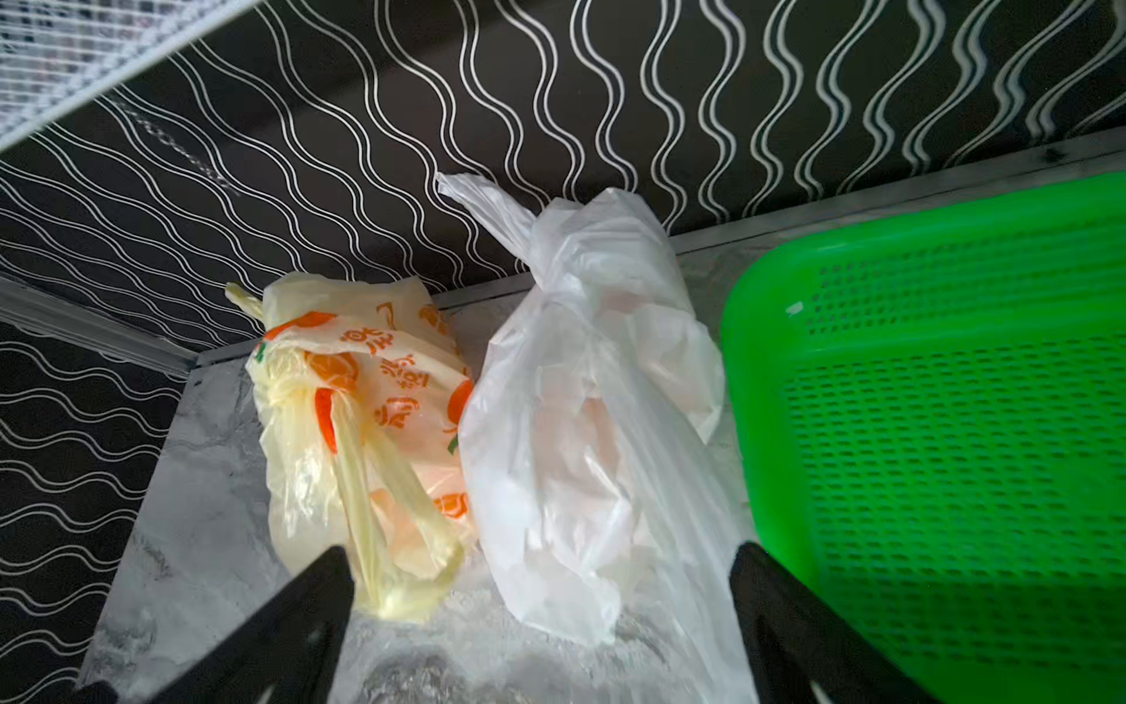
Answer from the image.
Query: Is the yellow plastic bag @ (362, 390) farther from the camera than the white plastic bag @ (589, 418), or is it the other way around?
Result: The yellow plastic bag.
